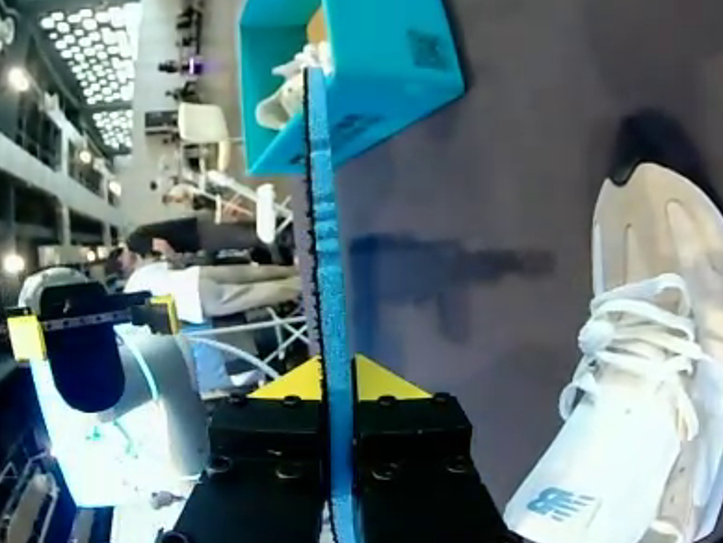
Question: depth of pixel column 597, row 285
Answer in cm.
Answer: 19.8 centimeters

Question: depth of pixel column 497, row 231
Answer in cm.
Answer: 34.6 centimeters

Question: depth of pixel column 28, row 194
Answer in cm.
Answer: 533.0 centimeters

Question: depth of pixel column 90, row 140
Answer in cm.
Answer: 621.8 centimeters

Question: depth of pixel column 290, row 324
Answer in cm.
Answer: 271.5 centimeters

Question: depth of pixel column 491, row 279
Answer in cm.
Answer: 36.3 centimeters

